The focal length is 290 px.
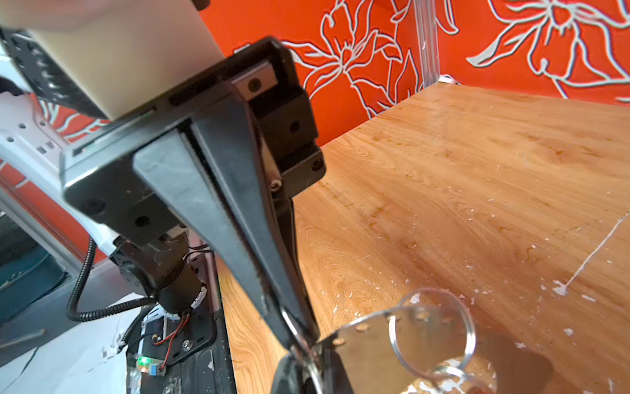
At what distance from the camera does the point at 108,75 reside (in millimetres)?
99

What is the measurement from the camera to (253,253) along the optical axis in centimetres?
8.7

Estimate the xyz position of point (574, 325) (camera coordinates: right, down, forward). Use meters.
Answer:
(0.241, 0.112, 0.263)

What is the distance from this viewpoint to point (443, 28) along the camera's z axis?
0.77 meters

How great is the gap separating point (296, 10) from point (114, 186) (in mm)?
703

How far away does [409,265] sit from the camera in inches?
14.83

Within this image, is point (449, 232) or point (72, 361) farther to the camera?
point (72, 361)

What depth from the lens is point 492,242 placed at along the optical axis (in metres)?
0.36

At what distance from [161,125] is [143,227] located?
50mm

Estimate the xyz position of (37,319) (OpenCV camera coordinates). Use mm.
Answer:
(-563, 232, 572)

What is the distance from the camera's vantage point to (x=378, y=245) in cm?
42.4

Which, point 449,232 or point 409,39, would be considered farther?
point 409,39

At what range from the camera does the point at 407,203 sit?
472mm

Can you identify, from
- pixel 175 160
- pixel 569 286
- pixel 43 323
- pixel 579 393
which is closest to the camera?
pixel 175 160

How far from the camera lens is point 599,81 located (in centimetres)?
52.0

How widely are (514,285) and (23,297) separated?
3.007ft

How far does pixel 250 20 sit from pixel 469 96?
21.14 inches
